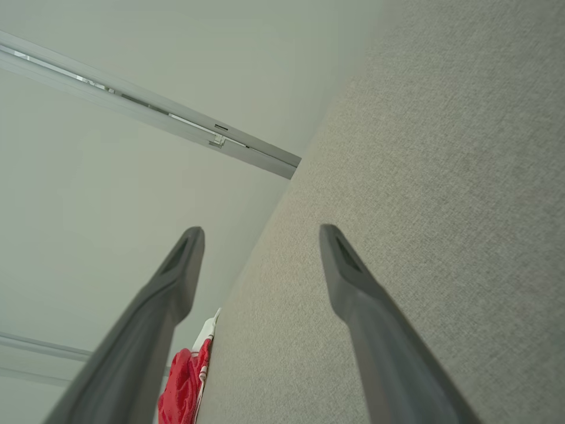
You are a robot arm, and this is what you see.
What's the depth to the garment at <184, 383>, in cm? 52.2 cm
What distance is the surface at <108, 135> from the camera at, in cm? 67.0 cm
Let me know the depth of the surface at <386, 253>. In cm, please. 22.9 cm
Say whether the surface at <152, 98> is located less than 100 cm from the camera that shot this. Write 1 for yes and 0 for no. 1
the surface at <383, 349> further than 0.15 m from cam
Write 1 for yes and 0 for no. 0
